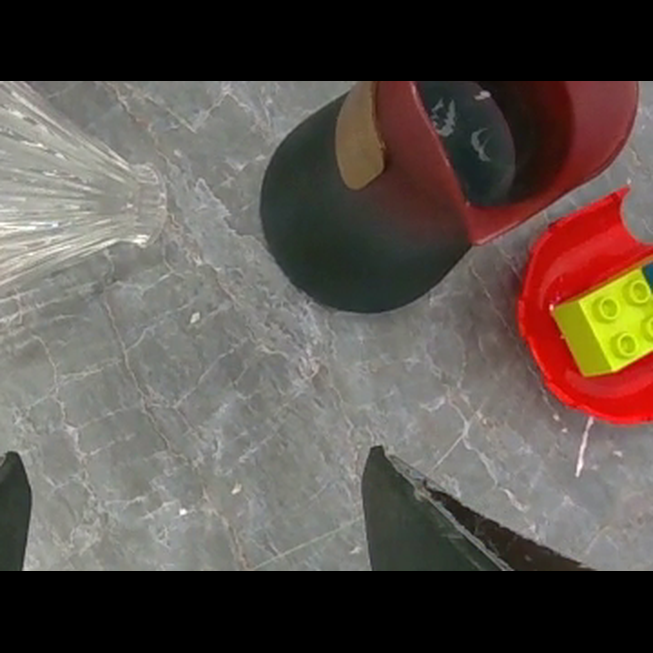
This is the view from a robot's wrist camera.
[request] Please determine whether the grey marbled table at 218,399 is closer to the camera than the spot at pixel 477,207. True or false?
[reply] False.
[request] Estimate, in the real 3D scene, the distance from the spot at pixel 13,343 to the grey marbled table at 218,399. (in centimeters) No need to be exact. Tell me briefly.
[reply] Somewhere around 9 cm.
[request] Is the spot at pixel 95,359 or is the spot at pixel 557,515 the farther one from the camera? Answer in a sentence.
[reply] I think the spot at pixel 557,515.
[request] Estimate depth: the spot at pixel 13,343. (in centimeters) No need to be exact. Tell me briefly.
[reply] Close to 30 cm.
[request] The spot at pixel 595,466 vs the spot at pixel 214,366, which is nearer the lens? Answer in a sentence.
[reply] That's the spot at pixel 214,366.
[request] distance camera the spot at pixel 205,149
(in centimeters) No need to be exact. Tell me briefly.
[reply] Approximately 34 cm.
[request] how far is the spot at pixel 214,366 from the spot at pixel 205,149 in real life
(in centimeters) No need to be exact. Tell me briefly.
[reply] 9 cm or so.
